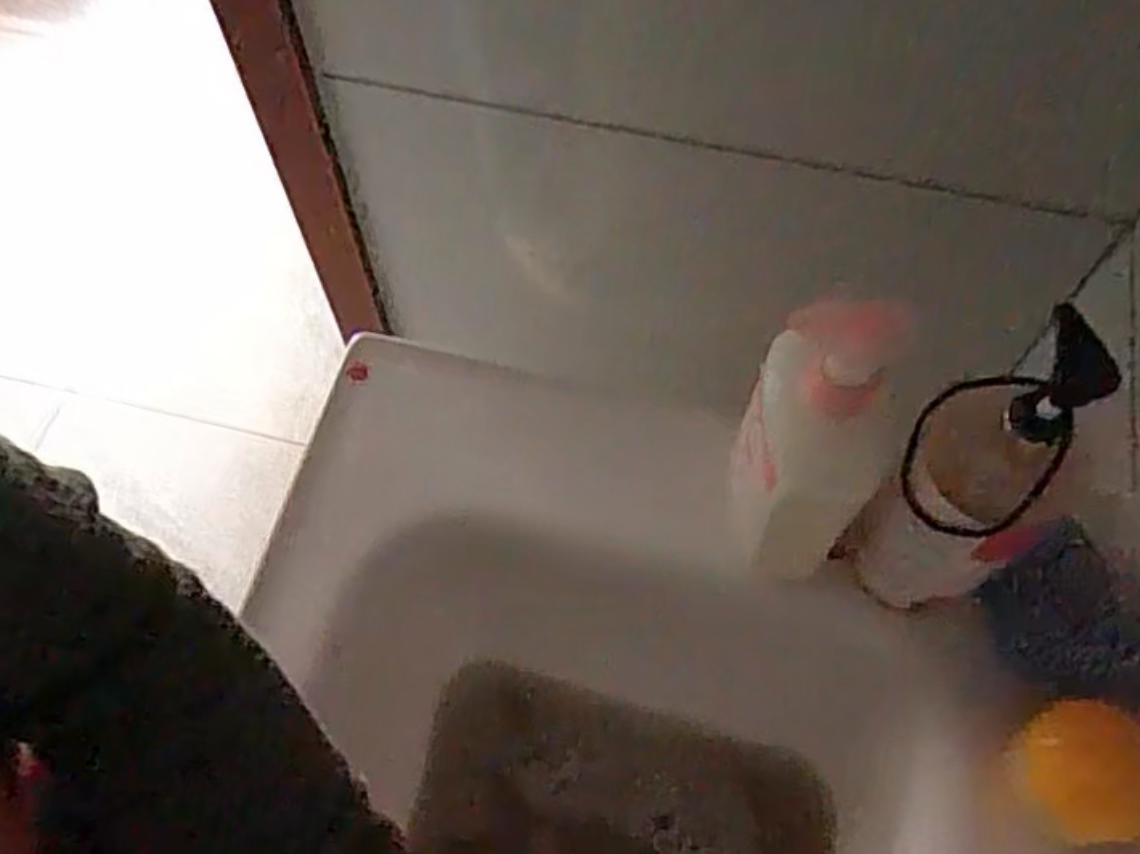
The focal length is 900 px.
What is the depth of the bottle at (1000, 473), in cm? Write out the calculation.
Edge pixels: (853, 570), (1118, 367)
Actual size: about 15.4 cm
Size in the image = sqrt((1118 - 853)^2 + (570 - 367)^2) = 334 px
Distance from the camera = focal length * actual size / size in the image = 900 * 15.4 / 334 = 41.5 cm
